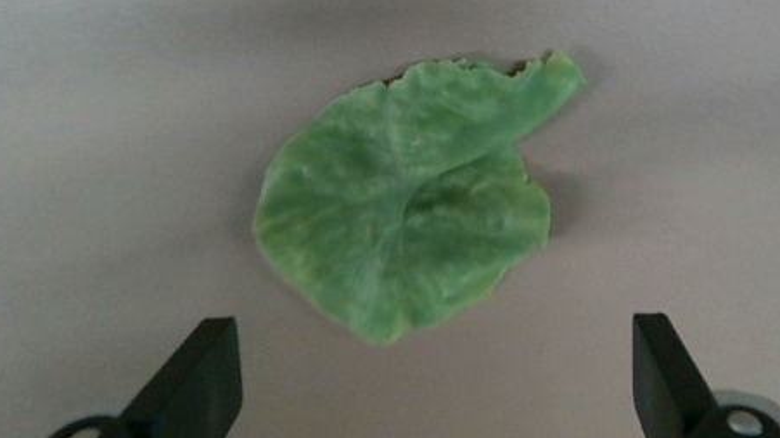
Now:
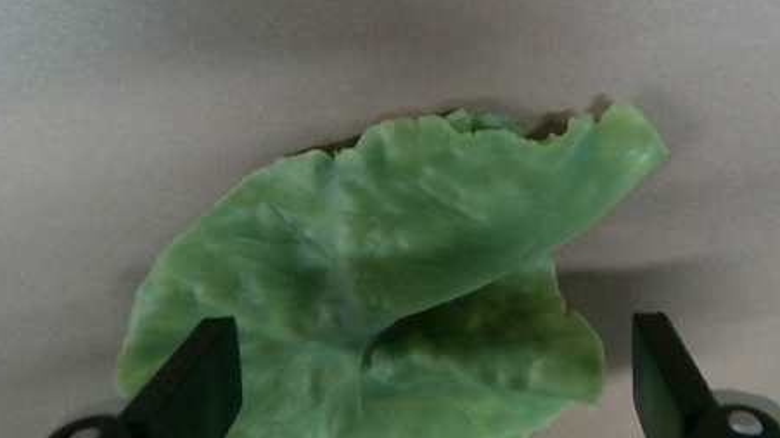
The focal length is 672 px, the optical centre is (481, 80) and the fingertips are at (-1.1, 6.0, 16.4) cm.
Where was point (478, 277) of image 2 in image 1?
[474, 153]
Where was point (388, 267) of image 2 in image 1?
[420, 149]
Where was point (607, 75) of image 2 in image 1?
[552, 37]
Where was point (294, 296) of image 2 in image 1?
[363, 172]
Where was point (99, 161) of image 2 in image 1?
[239, 95]
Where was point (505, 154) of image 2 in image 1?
[490, 82]
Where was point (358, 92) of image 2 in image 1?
[402, 48]
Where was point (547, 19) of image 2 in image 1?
[514, 4]
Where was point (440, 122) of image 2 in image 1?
[451, 64]
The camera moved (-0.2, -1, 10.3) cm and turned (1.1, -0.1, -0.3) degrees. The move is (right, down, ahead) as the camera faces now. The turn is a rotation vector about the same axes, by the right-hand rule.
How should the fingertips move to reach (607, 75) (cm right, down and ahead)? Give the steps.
Same point in image 1: (552, 37)
Lens distortion: small
Corrected for the turn = (552, 37) rotated by (-1.1, 0.1, 0.3) degrees = (553, 50)
Shift in x = 553 - 607 = -54 px
Pixels from centre = 553 - 481 = 72 px
Depth = (focal length × move right - pixels from centre × move ahead) / shift = (672 × (-0.2) - 72 × 10.3) / (-54) = (-134.4 - 741.6) / (-54) = -876 / (-54) = 16.2 cm
Right of the camera = (x - centre x) × depth / focal length = (607 - 481) × 16.2 / 672 = 3.0 cm
Down from the camera = (y - centre y) × depth / focal length = (75 - 80) × 16.2 / 672 = -0.1 cm
Offset = (right, down, depth) - fingertips = (3.0, -0.1, 16.2) - (-1.1, 6.0, 16.4) = (4.1, -6.1, -0.2) cm
Between the fingers? no
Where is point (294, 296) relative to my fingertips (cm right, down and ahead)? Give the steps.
Same point in image 1: (363, 172)
Lens distortion: small
Corrected for the turn = (363, 172) rotated by (-1.1, 0.1, 0.3) degrees = (363, 185)
Shift in y = 185 - 296 = -111 px
Pixels from centre = 185 - 80 = 105 px
Depth = (focal length × move down - pixels from centre × move ahead) / shift = (672 × (-1) - 105 × 10.3) / (-111) = (-672 - 1081.5) / (-111) = -1753.5 / (-111) = 15.8 cm
Right of the camera = (x - centre x) × depth / focal length = (294 - 481) × 15.8 / 672 = -4.4 cm
Down from the camera = (y - centre y) × depth / focal length = (296 - 80) × 15.8 / 672 = 5.1 cm
Offset = (right, down, depth) - fingertips = (-4.4, 5.1, 15.8) - (-1.1, 6.0, 16.4) = (-3.3, -0.9, -0.6) cm
Between the fingers? maybe
